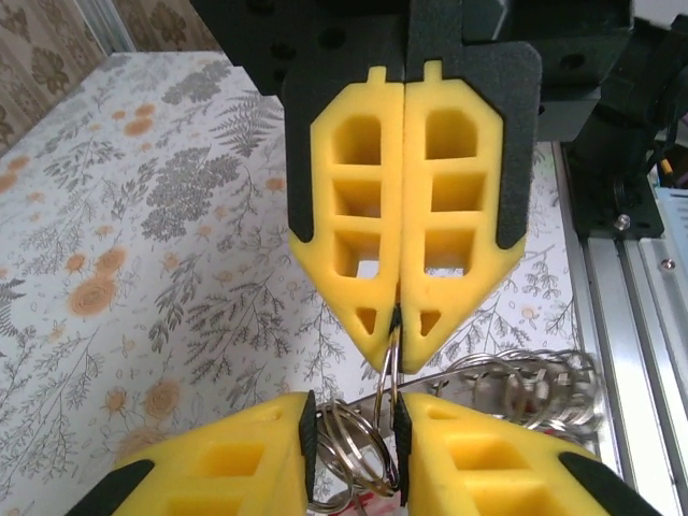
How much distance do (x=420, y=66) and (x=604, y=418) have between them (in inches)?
11.69

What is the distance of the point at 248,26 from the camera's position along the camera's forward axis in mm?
100

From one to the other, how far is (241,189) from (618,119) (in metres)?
0.374

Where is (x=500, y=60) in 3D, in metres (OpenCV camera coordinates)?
(0.029, -0.038, 0.080)

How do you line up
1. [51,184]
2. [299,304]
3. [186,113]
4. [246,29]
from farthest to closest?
[186,113] > [51,184] > [299,304] > [246,29]

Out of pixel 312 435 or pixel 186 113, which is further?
pixel 186 113

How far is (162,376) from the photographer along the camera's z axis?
33.9 cm

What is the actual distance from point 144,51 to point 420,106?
2.901 feet

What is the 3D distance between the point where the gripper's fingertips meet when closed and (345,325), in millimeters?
20

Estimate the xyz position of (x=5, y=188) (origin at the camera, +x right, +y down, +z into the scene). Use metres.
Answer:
(-0.429, -0.088, 0.520)

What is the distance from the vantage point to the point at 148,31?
0.756 metres

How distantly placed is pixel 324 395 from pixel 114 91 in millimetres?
599

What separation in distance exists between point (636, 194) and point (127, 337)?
0.485m

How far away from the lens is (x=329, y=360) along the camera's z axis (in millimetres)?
332

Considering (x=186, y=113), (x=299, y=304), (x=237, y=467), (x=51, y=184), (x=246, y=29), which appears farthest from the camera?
(x=186, y=113)

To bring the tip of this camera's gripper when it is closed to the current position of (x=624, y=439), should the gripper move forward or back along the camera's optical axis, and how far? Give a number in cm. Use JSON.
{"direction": "forward", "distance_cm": 18.2}

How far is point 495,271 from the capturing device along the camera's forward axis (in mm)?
85

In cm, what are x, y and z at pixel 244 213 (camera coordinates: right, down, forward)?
(-11.0, -4.8, 44.6)

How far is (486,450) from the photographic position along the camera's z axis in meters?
0.071

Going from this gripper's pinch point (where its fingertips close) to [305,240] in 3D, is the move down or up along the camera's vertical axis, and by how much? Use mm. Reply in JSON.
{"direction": "up", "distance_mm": 38}

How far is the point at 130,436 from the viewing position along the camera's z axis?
31.1 cm

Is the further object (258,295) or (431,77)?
(258,295)

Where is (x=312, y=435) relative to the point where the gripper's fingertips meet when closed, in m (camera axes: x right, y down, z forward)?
(-0.009, 0.003, -0.005)

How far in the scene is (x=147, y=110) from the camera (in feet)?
1.969

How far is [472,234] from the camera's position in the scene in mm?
87

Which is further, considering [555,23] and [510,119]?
[555,23]

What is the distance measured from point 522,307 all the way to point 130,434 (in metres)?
0.322
